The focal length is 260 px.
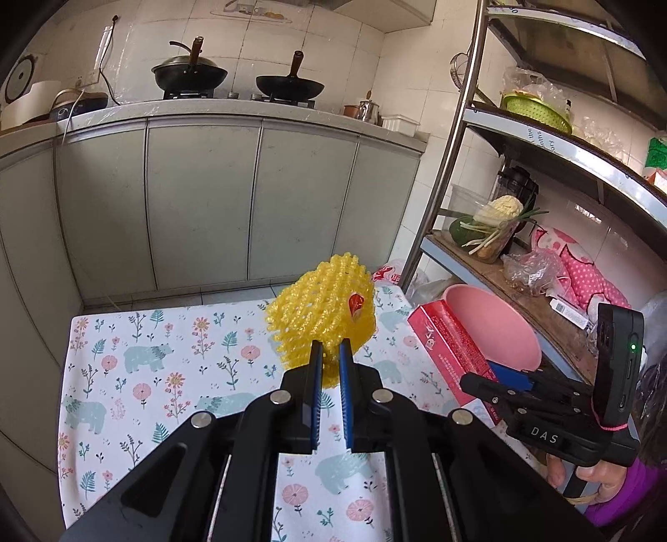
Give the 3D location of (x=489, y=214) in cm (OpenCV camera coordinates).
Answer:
(38.0, -16.7, 52.3)

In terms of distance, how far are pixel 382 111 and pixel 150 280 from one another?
148.9cm

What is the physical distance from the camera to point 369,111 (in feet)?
3.60

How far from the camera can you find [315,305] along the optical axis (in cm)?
13.6

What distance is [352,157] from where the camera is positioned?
3.129 ft

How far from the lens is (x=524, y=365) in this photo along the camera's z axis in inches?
13.78

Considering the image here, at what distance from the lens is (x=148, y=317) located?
0.26 metres

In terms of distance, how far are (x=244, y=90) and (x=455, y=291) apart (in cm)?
136.0

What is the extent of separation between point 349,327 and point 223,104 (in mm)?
836

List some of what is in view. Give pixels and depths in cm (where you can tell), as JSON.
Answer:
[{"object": "flowered tablecloth", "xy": [167, 375], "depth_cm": 22.4}, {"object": "kitchen counter", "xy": [234, 106], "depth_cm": 63.4}, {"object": "yellow foam fruit net", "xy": [321, 309]}, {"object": "box", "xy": [450, 346], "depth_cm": 20.8}, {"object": "metal shelf rack", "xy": [455, 138], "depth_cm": 54.5}]

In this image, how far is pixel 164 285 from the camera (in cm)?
87.8

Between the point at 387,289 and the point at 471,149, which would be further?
the point at 471,149

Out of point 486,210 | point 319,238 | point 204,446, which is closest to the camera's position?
point 204,446

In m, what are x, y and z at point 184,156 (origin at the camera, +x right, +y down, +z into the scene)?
(-0.480, -0.414, 0.660)

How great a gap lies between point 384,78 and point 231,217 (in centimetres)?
126.1

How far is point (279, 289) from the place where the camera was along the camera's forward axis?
116.5 centimetres

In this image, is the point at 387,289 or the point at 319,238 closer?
the point at 387,289

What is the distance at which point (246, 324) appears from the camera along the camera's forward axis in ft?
1.02
